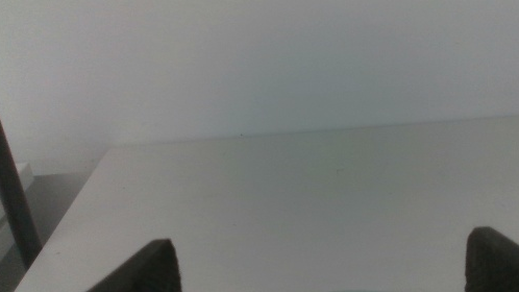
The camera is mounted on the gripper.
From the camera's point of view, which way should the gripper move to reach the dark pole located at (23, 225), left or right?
left
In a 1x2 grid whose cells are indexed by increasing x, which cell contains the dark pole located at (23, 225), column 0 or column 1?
column 0
